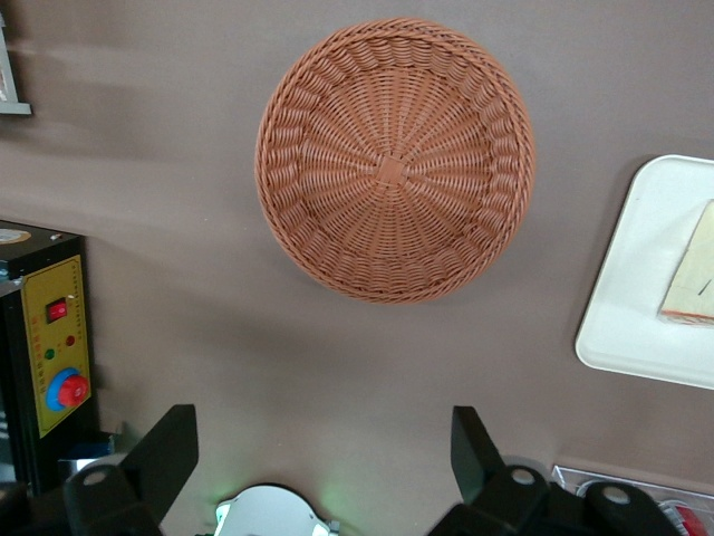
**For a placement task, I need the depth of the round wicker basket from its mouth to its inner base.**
2 inches

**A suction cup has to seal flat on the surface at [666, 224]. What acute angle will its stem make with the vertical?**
0°

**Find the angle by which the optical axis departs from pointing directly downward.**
20°

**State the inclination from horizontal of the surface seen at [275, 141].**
58°

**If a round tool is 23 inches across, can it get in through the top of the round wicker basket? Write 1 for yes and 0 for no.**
0

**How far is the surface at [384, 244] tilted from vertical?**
90°

